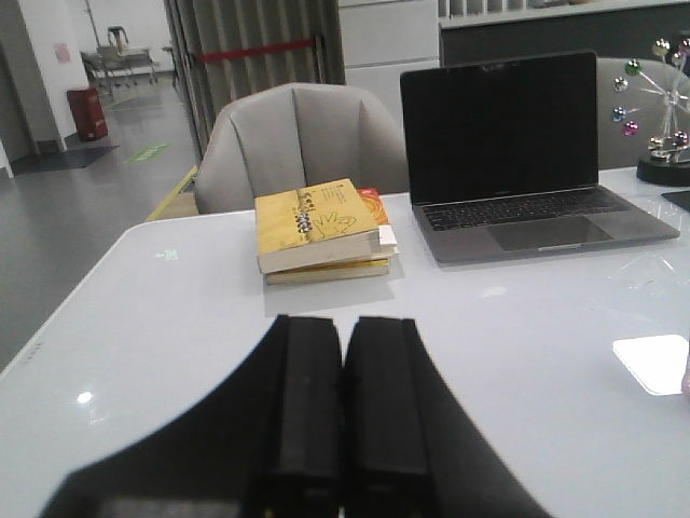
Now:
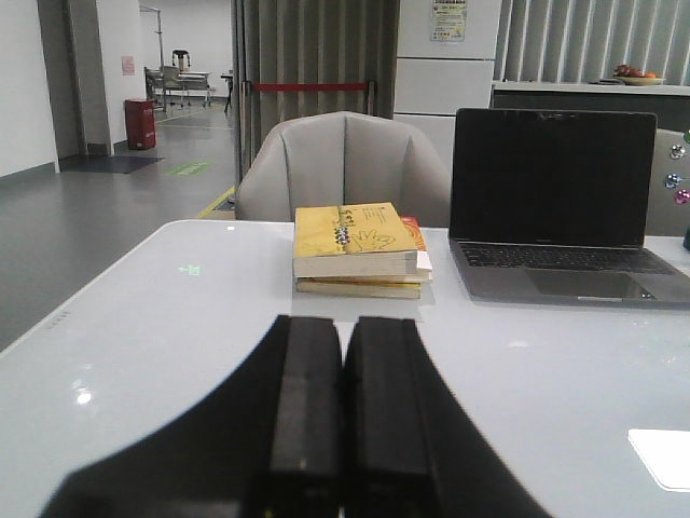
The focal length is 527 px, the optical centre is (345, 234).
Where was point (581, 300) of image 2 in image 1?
[543, 251]
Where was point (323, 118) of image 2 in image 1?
[270, 93]
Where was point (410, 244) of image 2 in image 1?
[371, 223]
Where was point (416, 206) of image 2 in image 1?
[376, 171]
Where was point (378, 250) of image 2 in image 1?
[341, 235]
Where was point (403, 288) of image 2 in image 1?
[371, 266]
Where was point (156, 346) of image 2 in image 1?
[135, 368]
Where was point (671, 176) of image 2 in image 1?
[617, 109]
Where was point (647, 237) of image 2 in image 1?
[601, 173]
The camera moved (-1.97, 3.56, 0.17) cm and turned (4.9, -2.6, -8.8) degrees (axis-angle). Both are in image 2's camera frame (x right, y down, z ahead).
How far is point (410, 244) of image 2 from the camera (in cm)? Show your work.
In image 1: (371, 223)
Lens distortion: small
Without the rotation = (371, 223) rotated by (-4.9, 2.6, 8.8) degrees = (393, 274)
Shift in y = 274 - 244 = 30 px
Pixels from centre = 274 - 234 = 40 px
Depth = (focal length * move down - pixels from centre * move ahead) / shift = (527 * 3.56 - 40 * 0.17) / 30 = (1876.12 - 6.8) / 30 = 1869.32 / 30 = 62.3 cm
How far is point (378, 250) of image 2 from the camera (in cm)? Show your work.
In image 1: (341, 235)
Lens distortion: small
Without the rotation = (341, 235) rotated by (-4.9, 2.6, 8.8) degrees = (361, 281)
Shift in y = 281 - 250 = 31 px
Pixels from centre = 281 - 234 = 47 px
Depth = (focal length * move down - pixels from centre * move ahead) / shift = (527 * 3.56 - 47 * 0.17) / 31 = (1876.12 - 7.99) / 31 = 1868.13 / 31 = 60.3 cm
